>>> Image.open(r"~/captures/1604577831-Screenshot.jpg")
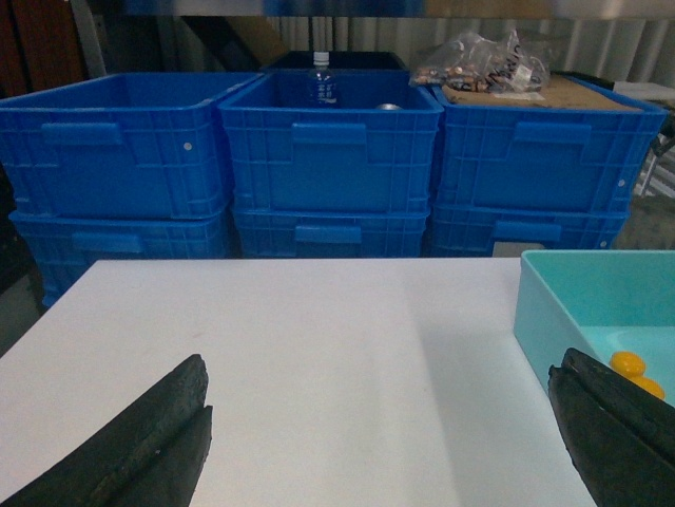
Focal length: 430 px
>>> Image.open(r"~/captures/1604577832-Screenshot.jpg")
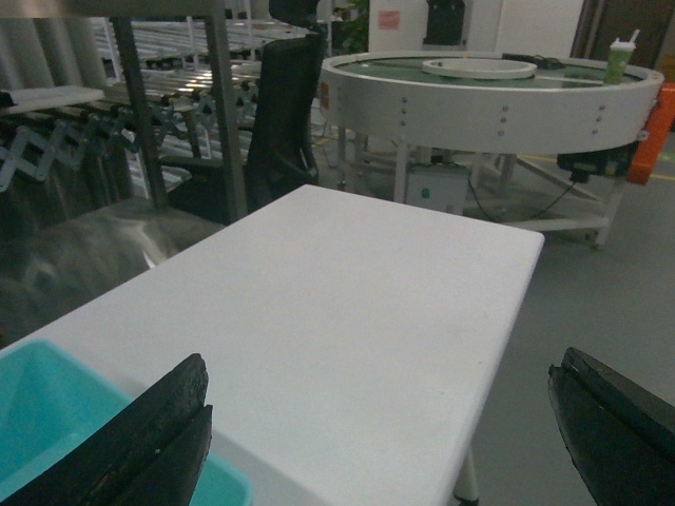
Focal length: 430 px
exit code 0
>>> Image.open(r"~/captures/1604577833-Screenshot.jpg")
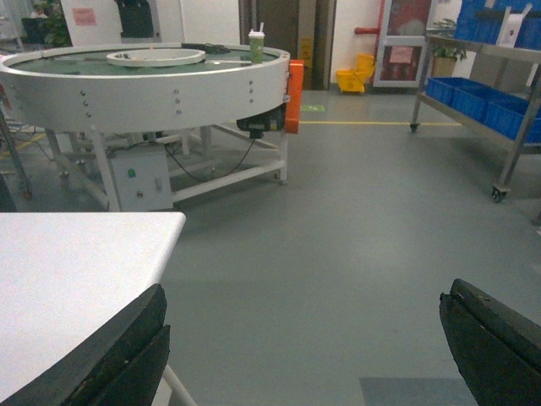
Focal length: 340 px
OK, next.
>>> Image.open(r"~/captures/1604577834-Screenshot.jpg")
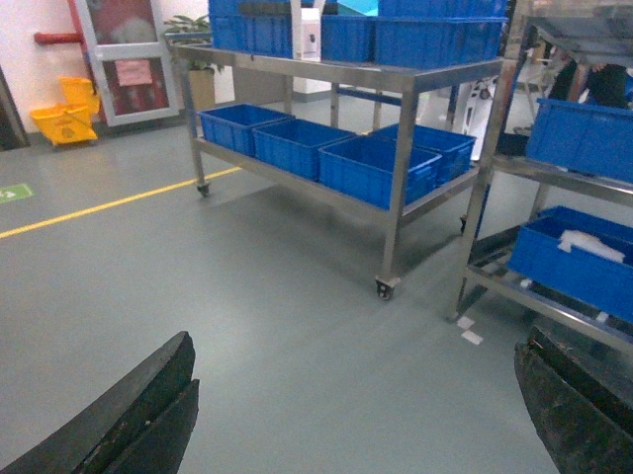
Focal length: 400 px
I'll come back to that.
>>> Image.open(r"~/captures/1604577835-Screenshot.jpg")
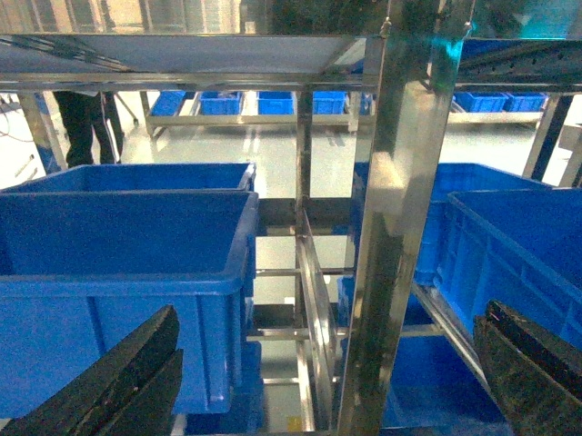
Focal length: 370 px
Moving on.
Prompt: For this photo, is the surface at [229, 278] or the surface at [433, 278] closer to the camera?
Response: Should be the surface at [229, 278].

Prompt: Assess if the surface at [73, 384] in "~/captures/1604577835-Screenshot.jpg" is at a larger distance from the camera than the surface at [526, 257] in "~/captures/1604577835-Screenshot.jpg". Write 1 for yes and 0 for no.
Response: 0

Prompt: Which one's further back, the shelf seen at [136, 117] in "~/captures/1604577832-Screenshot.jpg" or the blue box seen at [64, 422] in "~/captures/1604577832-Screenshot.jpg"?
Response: The shelf, by depth.

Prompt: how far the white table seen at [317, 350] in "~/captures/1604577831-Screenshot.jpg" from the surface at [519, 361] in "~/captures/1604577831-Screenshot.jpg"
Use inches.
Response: I get 8.4 inches.

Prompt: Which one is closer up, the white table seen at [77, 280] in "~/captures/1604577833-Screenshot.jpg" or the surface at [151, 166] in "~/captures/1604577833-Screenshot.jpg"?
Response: I'd say the white table seen at [77, 280] in "~/captures/1604577833-Screenshot.jpg".

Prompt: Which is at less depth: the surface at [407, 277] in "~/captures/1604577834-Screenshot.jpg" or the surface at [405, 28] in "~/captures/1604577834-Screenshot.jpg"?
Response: Pretty sure it's the surface at [405, 28] in "~/captures/1604577834-Screenshot.jpg".

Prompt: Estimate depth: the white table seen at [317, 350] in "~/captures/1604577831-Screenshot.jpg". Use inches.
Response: Somewhere near 18.3 inches.

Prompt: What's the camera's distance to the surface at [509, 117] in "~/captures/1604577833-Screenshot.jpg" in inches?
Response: Close to 85.3 inches.

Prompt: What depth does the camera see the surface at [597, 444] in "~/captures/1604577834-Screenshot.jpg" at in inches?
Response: Approximately 3.0 inches.

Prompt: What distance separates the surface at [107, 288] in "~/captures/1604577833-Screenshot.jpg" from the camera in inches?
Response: Around 18.2 inches.

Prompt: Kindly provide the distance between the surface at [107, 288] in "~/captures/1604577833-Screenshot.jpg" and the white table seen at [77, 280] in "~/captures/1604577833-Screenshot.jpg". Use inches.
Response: Around 2.0 inches, point to point.

